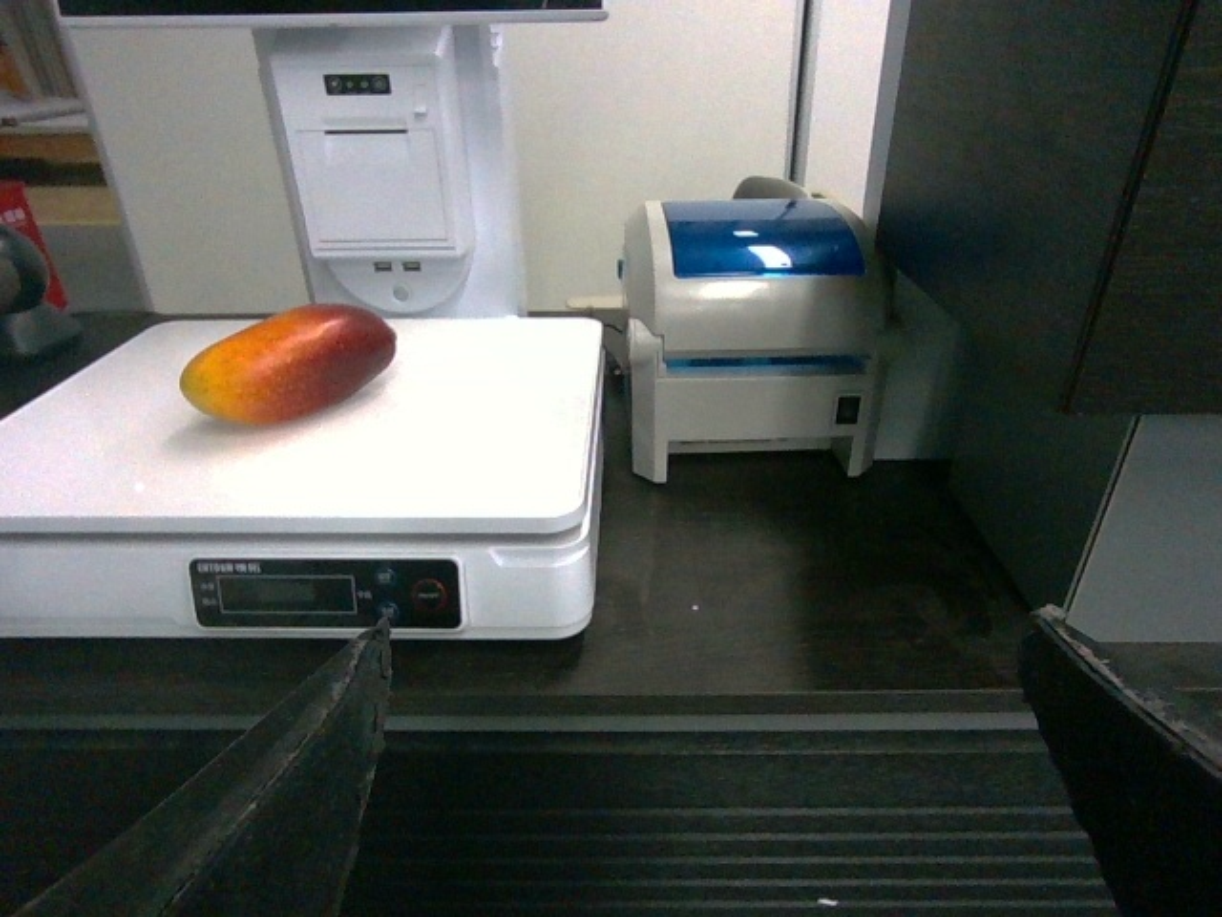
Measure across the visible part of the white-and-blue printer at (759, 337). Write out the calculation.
Physical size ≈ 16.3 cm
Endpoints: (630, 342), (879, 333)
Size in the image = √((879 - 630)² + (342 - 333)²) = 249 px
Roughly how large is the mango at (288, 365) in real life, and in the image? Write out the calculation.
Physical size ≈ 11.5 cm
Endpoints: (194, 406), (387, 324)
Size in the image = √((387 - 194)² + (406 - 324)²) = 210 px
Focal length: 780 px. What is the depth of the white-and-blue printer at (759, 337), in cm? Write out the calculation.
Distance = focal length · physical size / size in the image = 780 · 16.3 / 249 = 51.1 cm
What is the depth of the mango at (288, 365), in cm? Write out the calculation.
Distance = focal length · physical size / size in the image = 780 · 11.5 / 210 = 42.7 cm
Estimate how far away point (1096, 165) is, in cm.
25.9
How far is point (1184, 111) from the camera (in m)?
0.231
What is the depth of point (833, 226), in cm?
52.0
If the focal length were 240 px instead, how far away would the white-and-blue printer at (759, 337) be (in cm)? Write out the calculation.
Distance = focal length · physical size / size in the image = 240 · 16.3 / 249 = 15.7 cm
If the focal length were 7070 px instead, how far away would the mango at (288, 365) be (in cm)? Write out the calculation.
Distance = focal length · physical size / size in the image = 7070 · 11.5 / 210 = 387.2 cm
